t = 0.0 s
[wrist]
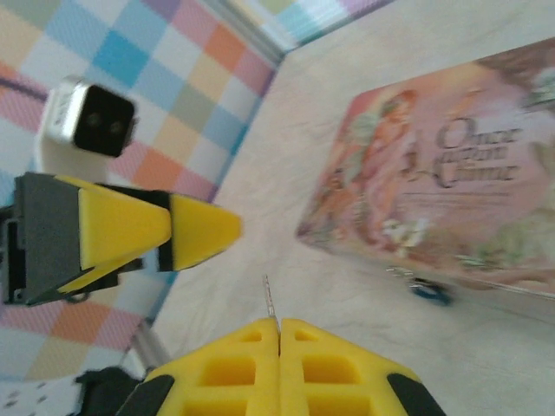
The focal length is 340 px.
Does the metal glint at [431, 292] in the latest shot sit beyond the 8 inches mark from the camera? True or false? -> true
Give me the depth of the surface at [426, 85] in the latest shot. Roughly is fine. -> 12 inches
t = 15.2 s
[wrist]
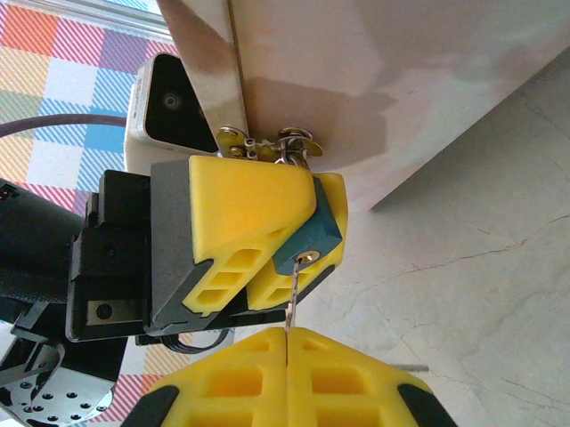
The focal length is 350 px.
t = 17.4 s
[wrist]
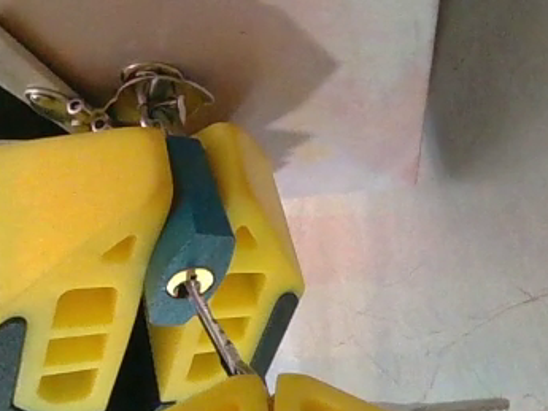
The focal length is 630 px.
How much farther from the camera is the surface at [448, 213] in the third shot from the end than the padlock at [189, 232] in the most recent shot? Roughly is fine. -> 5 inches
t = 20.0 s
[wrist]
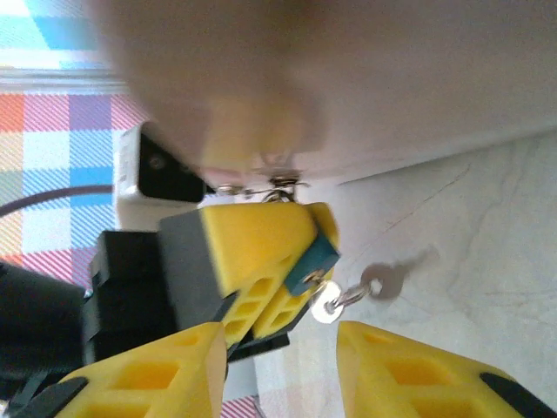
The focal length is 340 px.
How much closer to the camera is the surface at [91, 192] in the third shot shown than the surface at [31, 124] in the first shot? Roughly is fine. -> 21 inches
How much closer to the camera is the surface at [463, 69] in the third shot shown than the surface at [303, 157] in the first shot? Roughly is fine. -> 14 inches
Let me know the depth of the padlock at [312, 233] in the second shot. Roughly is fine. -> 4 inches
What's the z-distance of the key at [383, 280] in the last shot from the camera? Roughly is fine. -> 8 inches
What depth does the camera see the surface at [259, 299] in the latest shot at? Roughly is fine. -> 5 inches
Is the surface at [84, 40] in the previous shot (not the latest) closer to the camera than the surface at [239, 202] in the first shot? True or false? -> true
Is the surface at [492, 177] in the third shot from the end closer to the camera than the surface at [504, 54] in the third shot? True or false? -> true
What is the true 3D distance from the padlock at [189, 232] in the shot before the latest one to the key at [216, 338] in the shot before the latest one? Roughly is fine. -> 1 inch
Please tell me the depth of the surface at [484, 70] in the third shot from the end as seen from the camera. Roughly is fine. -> 3 inches
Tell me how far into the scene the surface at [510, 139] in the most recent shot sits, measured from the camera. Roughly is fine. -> 5 inches
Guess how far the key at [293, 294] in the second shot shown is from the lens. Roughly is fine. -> 5 inches
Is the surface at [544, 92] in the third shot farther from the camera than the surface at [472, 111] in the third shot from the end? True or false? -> true
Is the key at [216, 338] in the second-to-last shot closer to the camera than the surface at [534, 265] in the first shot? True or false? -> true
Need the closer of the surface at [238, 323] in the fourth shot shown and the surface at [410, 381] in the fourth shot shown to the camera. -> the surface at [410, 381] in the fourth shot shown
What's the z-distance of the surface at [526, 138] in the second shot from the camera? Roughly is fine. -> 5 inches
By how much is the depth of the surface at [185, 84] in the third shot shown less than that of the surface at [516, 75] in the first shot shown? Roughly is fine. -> 5 inches
